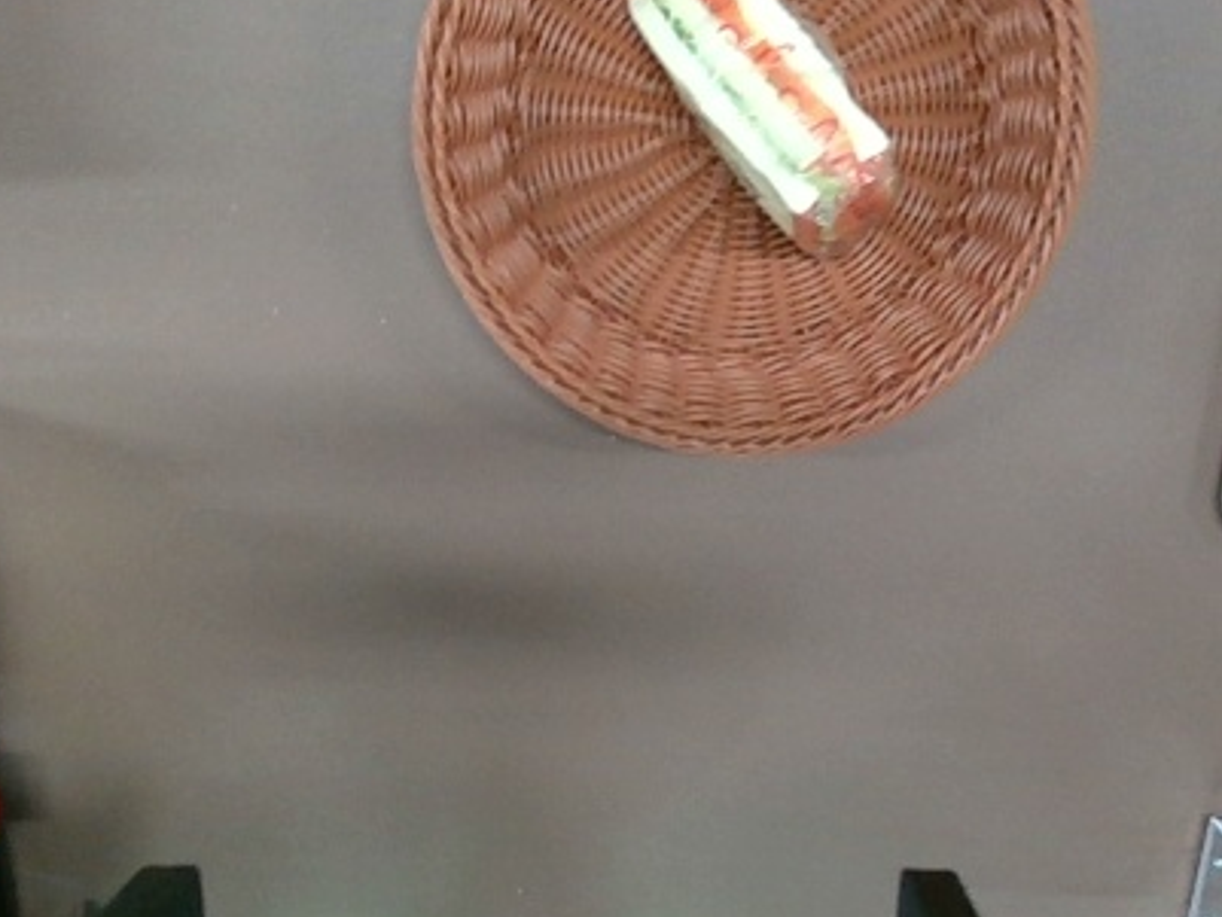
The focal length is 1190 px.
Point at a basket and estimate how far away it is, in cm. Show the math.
Pixel: (601, 242)
Edges: (415, 108), (1089, 108)
Size in pixels = 1089 - 415 = 674 px
Actual size ≈ 29.0 cm
Depth = focal length × actual size / size in pixels = 1190 × 29.0 / 674 = 51.2 cm
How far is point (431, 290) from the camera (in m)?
0.59
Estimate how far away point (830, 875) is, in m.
0.70
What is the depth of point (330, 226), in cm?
57.6
